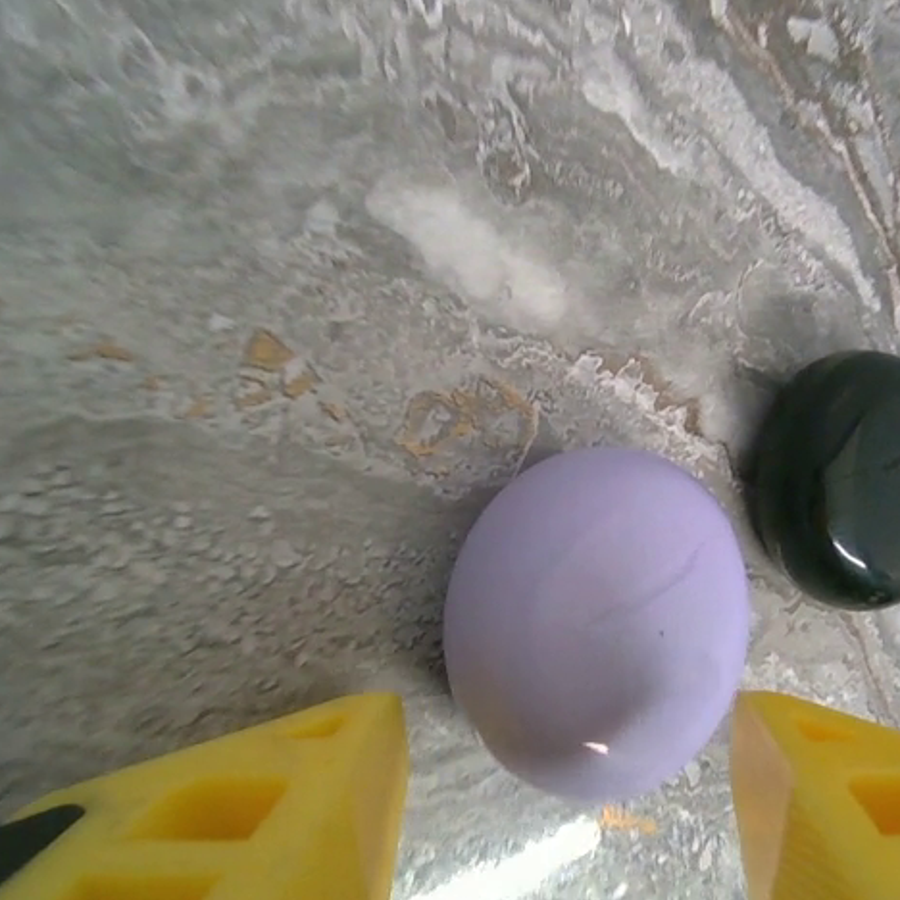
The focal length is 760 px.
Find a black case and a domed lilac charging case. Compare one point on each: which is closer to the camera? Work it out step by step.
Black case: at (856, 475), depth ≈ 13.1 cm
Domed lilac charging case: at (597, 624), depth ≈ 9.8 cm
Compare the depths: 9.8 < 13.1
Answer: domed lilac charging case
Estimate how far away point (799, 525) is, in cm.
13.1
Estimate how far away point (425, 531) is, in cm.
10.5
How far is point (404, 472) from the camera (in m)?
0.10
